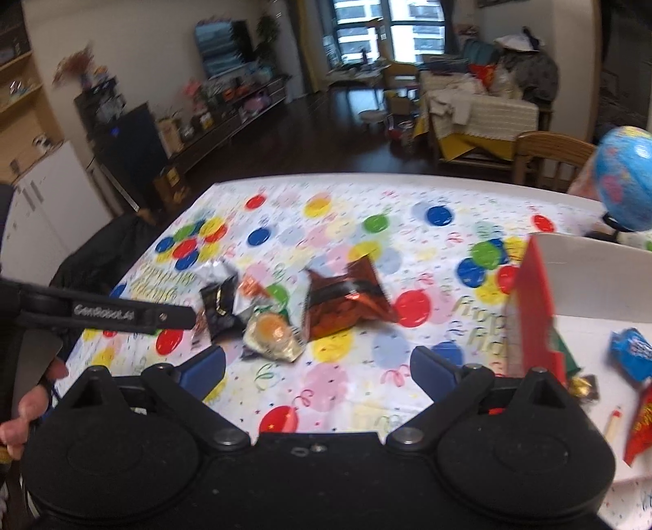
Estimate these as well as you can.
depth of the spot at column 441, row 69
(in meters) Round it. 2.07 meters
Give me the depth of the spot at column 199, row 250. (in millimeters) 477 millimeters
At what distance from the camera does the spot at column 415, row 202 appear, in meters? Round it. 0.46 meters
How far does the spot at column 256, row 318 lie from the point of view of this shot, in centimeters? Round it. 31 centimeters
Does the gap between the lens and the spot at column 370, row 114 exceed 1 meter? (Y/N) Y
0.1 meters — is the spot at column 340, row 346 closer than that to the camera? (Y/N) N
